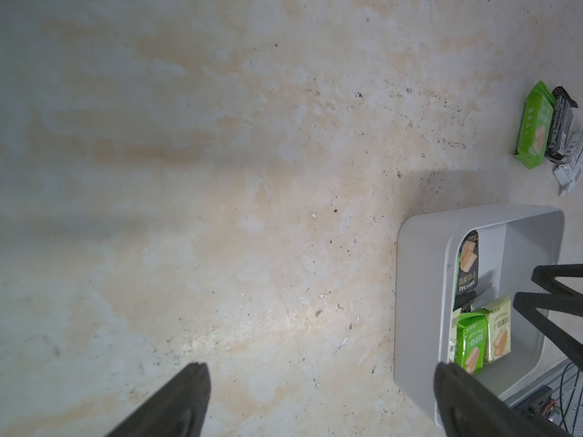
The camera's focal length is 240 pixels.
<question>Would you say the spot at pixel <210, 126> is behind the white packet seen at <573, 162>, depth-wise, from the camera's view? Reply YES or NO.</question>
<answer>NO</answer>
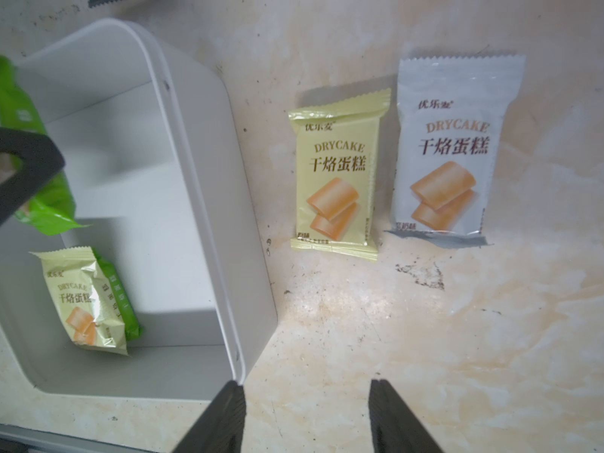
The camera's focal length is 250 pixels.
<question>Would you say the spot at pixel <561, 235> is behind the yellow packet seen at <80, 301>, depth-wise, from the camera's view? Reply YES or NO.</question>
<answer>NO</answer>
